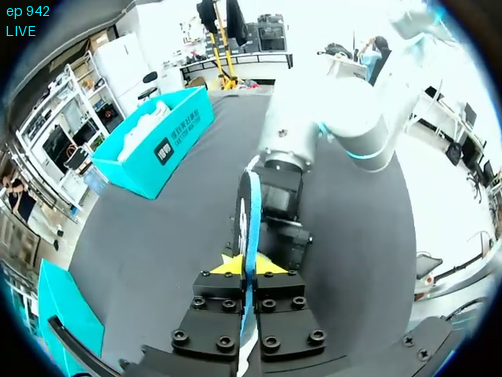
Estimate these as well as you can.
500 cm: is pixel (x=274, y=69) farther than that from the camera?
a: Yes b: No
b
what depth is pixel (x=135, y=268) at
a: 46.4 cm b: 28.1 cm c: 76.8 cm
b
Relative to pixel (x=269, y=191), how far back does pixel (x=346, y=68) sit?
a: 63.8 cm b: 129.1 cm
b
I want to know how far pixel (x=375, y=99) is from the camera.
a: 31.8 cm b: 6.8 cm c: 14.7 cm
c
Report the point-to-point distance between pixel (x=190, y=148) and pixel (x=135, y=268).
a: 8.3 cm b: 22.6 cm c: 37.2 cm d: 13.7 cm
c
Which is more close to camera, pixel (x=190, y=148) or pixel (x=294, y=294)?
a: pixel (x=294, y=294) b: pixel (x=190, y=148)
a
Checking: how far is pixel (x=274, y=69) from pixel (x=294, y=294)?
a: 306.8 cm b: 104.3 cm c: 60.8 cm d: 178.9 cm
a
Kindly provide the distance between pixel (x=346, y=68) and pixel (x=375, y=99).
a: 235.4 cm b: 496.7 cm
a
